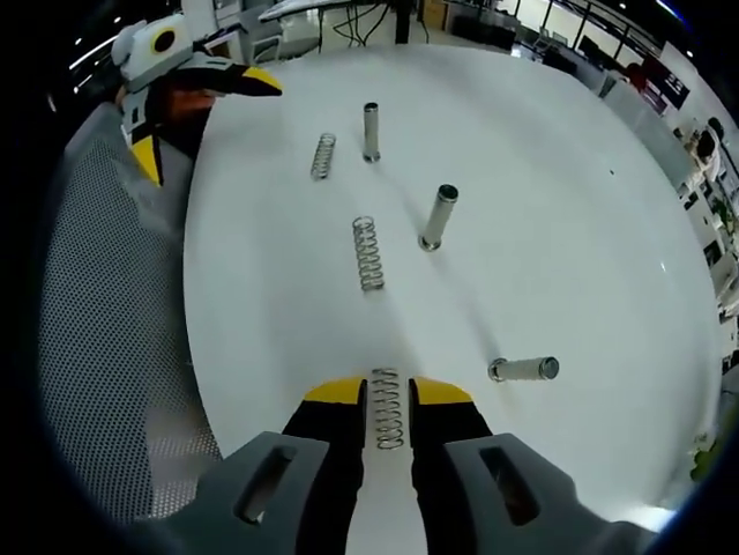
camera to the spot at 318,302 distance pls
A. 28.7 cm
B. 16.1 cm
B
Need to know the nearer one: the spot at 484,194 or the spot at 211,450.
A. the spot at 211,450
B. the spot at 484,194
A
Please determine how far apart the spot at 176,219 and the spot at 439,179 are.
A. 64.0 cm
B. 27.0 cm
C. 41.5 cm
B
depth of the spot at 439,179
A. 65.3 cm
B. 36.5 cm
C. 20.4 cm
D. 116.7 cm
C
